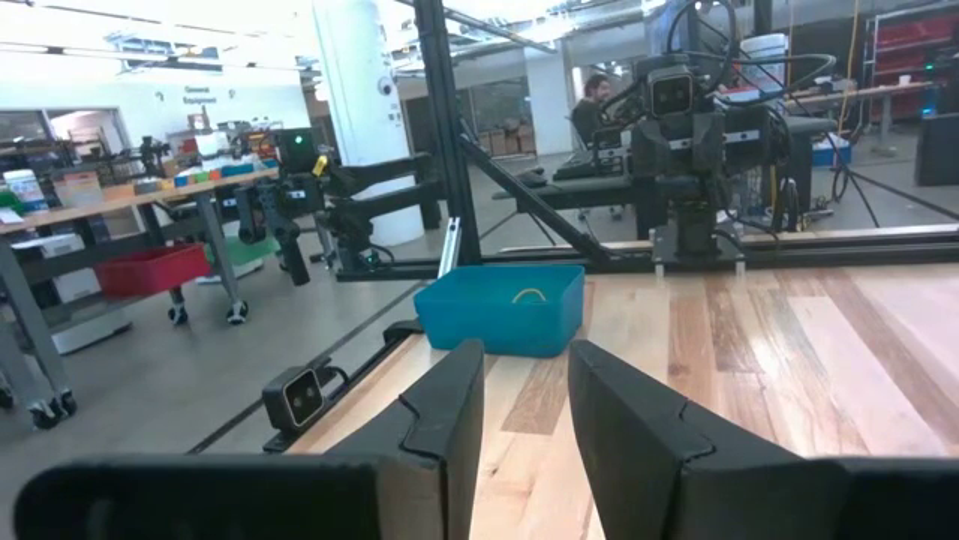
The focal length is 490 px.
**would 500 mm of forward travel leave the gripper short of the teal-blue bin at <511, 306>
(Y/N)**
N.

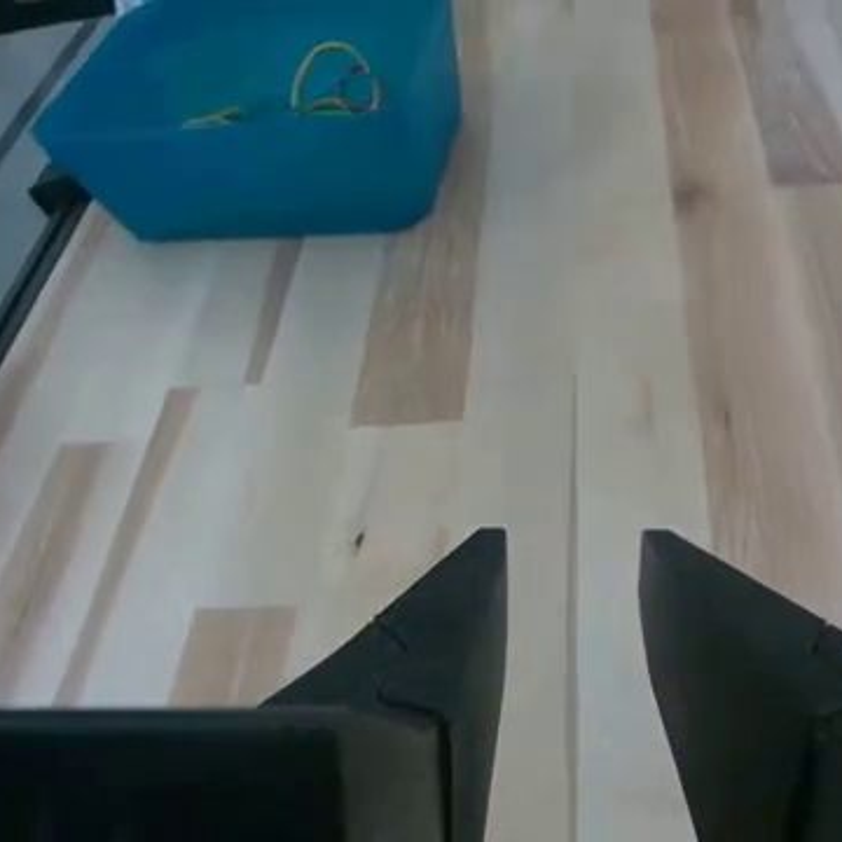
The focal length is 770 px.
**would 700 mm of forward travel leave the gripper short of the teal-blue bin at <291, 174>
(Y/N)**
N.

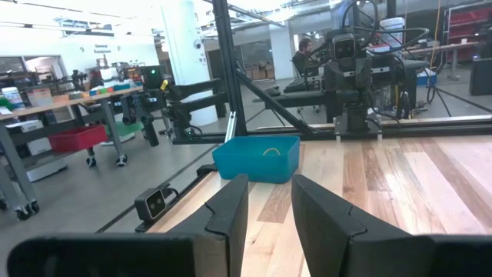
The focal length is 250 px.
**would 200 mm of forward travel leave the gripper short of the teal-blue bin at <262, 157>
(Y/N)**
Y.

